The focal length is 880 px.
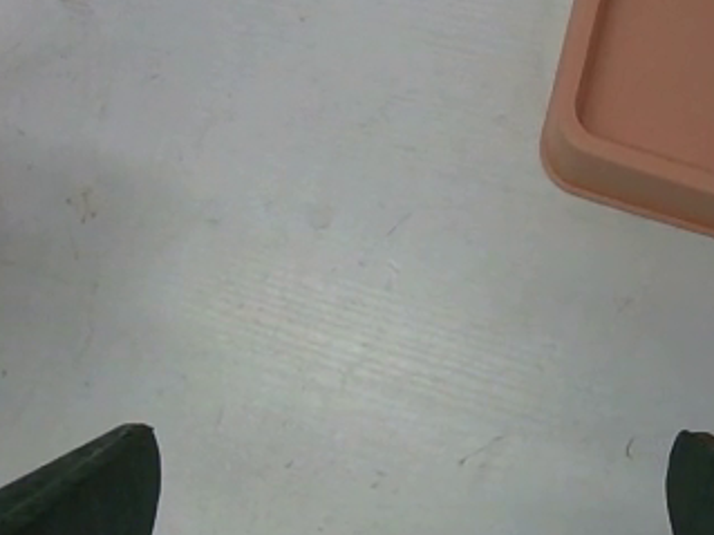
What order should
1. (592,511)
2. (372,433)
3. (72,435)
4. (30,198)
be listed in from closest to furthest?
(592,511) → (372,433) → (72,435) → (30,198)

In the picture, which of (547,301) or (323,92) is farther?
(323,92)

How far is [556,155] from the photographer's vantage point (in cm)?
34.6

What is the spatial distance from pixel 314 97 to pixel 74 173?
11.1 centimetres

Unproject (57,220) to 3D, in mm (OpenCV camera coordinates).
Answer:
(-130, -20, 398)

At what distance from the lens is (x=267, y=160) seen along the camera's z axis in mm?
386

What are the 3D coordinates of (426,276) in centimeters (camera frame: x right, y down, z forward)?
(2.9, 0.4, 36.2)

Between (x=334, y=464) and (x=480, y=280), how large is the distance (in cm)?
9.5

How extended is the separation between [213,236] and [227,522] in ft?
0.393

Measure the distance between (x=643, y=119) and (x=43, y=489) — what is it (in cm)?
28.9

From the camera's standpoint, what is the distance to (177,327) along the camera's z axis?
0.378 metres

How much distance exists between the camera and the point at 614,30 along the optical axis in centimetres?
35.2

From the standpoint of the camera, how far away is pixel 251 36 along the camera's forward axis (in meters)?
0.399

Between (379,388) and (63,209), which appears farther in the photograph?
(63,209)

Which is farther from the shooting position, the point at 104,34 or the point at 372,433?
the point at 104,34

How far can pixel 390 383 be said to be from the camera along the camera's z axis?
0.356 metres

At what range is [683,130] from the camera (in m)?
0.340

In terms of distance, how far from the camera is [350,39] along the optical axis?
39.0 cm

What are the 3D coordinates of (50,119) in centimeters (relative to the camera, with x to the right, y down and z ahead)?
(-13.6, -6.5, 40.9)

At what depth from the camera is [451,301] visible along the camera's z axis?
0.358m

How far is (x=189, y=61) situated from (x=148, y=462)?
286 millimetres

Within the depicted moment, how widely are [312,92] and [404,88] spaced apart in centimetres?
4.0

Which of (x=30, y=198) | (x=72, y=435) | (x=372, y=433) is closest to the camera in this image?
(x=372, y=433)
